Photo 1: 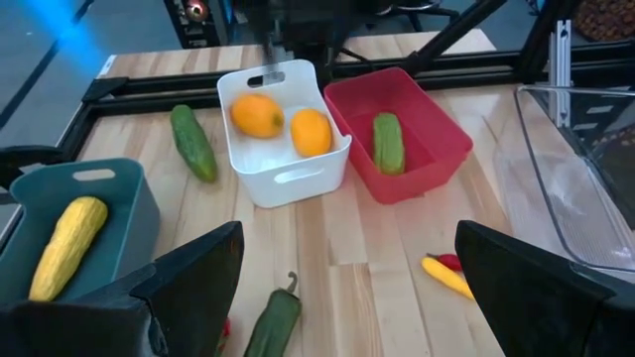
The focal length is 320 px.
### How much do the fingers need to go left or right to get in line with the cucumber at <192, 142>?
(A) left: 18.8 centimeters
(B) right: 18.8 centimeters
A

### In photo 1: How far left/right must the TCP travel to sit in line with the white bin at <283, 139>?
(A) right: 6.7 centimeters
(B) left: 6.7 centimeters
B

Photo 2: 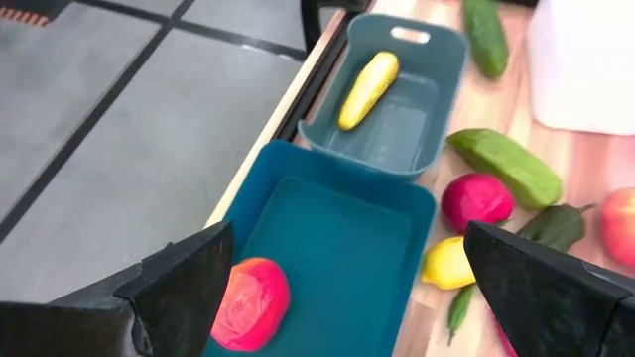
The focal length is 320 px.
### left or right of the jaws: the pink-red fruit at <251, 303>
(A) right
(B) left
B

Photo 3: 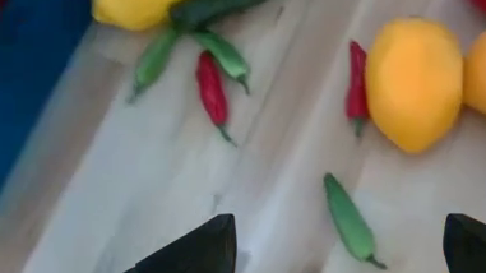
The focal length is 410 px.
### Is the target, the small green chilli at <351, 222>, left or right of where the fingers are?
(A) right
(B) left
A

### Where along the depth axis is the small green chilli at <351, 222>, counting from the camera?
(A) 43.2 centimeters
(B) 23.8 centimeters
B

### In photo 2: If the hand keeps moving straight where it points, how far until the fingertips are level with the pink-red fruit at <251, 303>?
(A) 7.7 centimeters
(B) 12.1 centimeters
B

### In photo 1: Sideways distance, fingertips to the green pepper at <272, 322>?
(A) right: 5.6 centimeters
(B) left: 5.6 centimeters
B

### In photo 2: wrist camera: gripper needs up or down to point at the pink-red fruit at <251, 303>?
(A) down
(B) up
A

